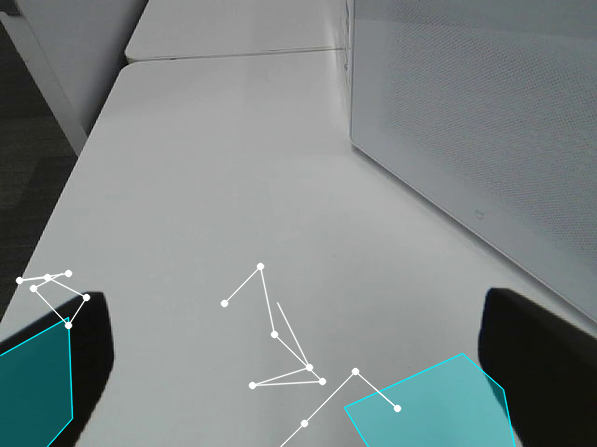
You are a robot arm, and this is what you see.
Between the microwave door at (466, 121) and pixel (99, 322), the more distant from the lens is the microwave door at (466, 121).
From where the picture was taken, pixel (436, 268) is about 42 cm away.
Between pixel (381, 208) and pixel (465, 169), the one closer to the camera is pixel (465, 169).
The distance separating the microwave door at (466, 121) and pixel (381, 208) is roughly 13 cm.
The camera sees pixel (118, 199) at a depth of 51 cm.
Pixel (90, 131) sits 64 cm from the camera.
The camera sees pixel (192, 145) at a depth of 56 cm.
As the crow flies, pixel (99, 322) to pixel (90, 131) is 59 cm.
